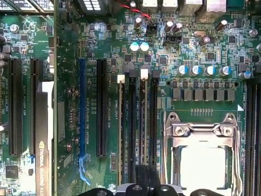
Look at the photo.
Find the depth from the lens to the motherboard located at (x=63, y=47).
about 15.1 cm

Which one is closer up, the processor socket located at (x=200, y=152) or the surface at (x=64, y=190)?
the surface at (x=64, y=190)

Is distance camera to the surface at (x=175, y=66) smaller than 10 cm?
no

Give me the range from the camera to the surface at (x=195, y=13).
about 20.8 cm

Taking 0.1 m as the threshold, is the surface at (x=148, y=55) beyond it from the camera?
yes

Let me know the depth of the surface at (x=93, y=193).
about 9.9 cm

